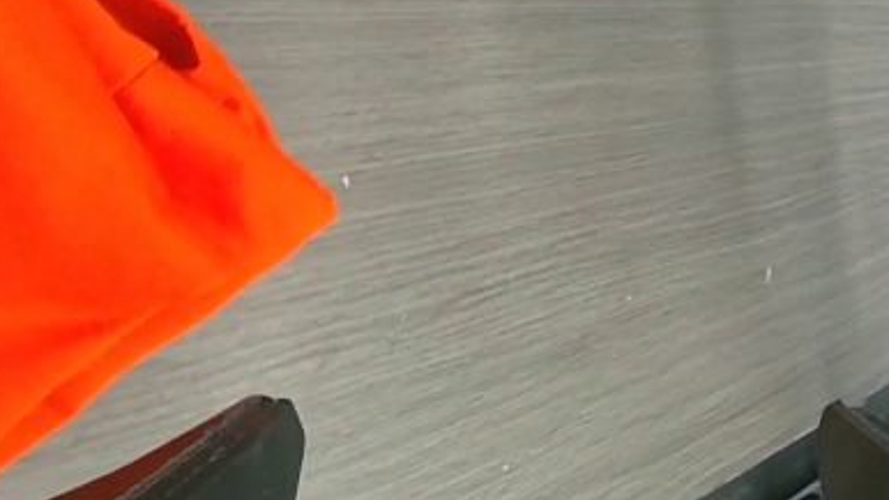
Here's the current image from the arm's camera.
quick check: the orange t-shirt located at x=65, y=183 left or right of the tool tip
[1] left [2] right
[1] left
What's the remaining forward stroke to the orange t-shirt?
[1] 107 millimeters [2] 57 millimeters
[2] 57 millimeters
